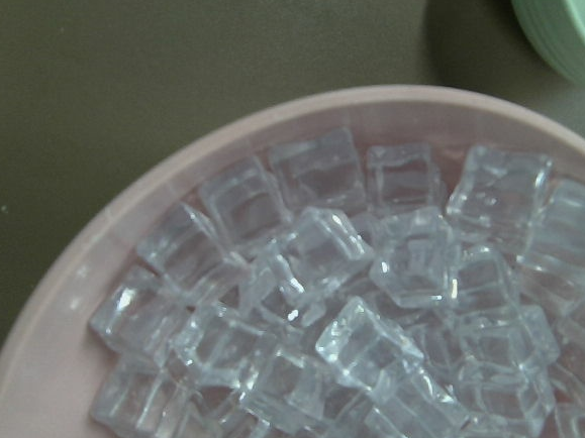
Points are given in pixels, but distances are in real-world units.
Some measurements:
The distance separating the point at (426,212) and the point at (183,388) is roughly 9.7 cm.
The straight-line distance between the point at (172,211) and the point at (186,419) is 7.5 cm.
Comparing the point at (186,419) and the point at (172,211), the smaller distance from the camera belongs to the point at (172,211).
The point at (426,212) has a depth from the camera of 14.3 cm.
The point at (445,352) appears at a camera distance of 15.8 cm.
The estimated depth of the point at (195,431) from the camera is 16.1 cm.
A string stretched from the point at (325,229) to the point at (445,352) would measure 6.2 cm.
